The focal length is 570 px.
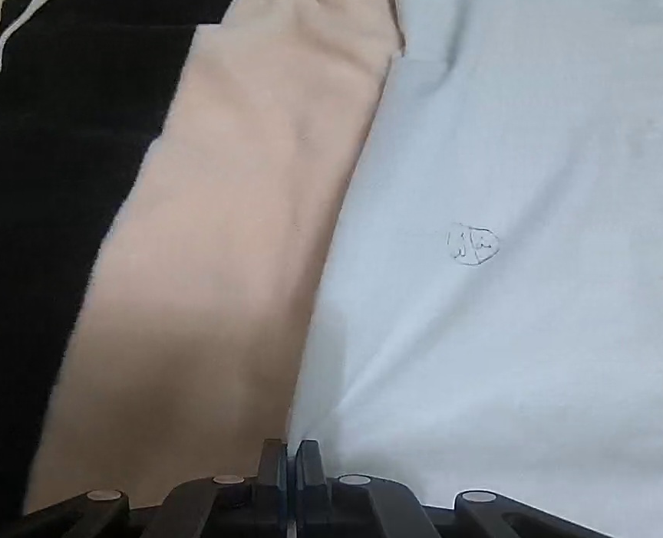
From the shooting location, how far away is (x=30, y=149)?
0.212 m

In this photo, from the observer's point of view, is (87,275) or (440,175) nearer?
(87,275)

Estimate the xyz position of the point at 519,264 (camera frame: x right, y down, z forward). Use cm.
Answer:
(8.3, -0.3, 24.6)

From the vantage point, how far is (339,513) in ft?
0.333

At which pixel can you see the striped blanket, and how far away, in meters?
(207, 185), 0.225 meters

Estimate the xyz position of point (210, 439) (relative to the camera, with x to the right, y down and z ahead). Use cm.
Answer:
(-4.2, 6.0, 19.3)

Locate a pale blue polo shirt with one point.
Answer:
(577, 152)

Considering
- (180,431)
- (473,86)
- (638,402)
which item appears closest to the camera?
(180,431)

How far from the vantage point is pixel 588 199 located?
27.4 cm

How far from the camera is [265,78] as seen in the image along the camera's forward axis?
24.9cm

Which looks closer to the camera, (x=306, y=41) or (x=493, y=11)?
(x=306, y=41)

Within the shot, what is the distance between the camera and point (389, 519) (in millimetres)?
87

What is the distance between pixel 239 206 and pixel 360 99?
0.260ft

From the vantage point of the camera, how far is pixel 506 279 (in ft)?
0.788

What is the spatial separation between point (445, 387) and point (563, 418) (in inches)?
2.22

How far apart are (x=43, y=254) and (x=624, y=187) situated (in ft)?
0.937

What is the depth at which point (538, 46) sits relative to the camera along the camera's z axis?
311 mm

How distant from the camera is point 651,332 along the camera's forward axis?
25.2cm

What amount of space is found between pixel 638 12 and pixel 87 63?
385mm
